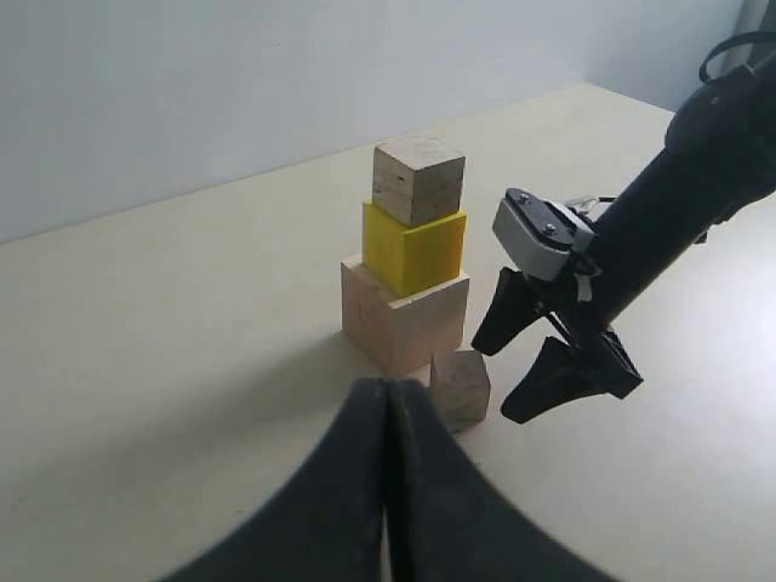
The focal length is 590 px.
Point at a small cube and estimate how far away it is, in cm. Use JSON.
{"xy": [418, 172], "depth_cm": 42.1}
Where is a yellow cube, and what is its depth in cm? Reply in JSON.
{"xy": [414, 260], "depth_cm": 46.0}
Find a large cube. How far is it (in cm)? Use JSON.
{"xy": [397, 332], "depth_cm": 47.9}
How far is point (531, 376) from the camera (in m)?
0.407
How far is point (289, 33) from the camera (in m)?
0.740
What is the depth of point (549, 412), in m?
0.483
